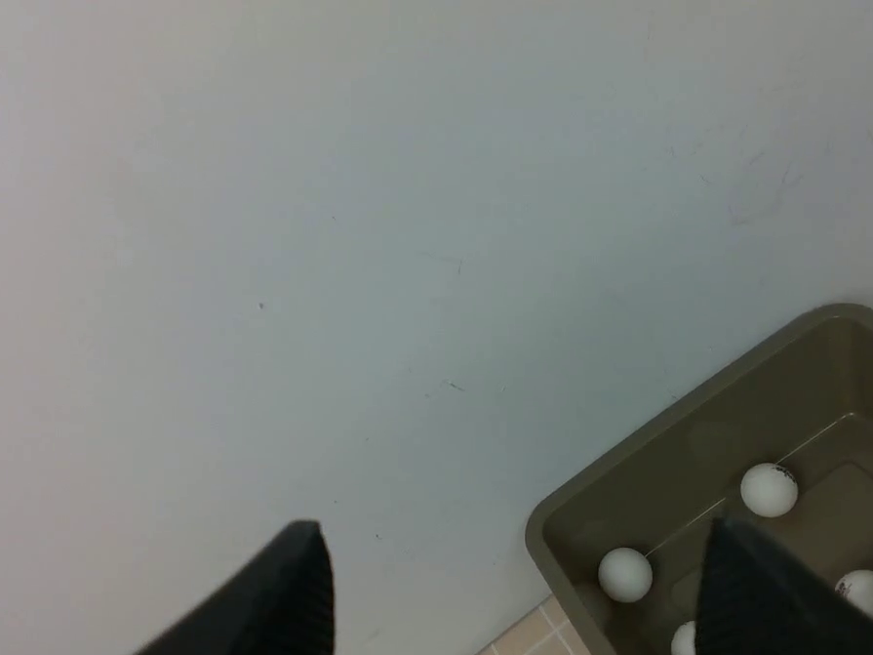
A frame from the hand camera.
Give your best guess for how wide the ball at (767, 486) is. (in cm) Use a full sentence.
For the ball at (767, 486), the width is 4.0 cm.
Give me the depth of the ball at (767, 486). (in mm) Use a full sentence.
In camera coordinates, the ball at (767, 486) has a depth of 648 mm.
